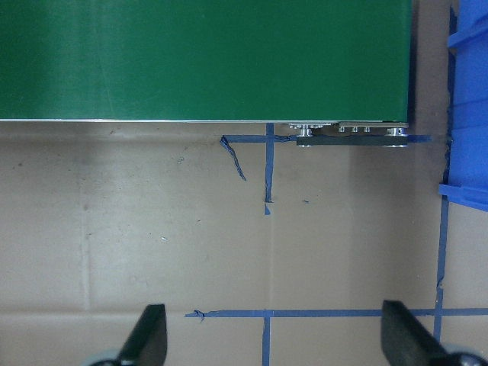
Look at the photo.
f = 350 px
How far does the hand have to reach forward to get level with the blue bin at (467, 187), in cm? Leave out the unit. 26.0
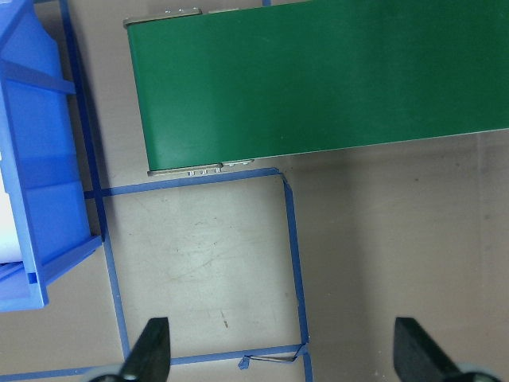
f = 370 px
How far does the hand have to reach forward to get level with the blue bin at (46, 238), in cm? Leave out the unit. 20.9
